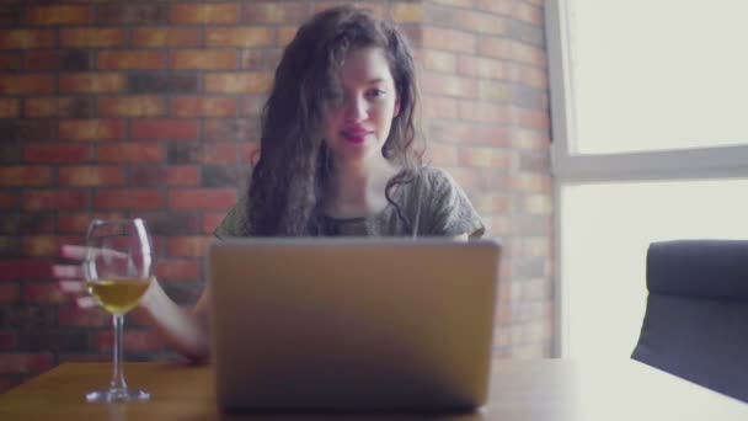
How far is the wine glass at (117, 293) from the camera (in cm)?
87.9
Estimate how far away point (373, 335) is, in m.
0.68
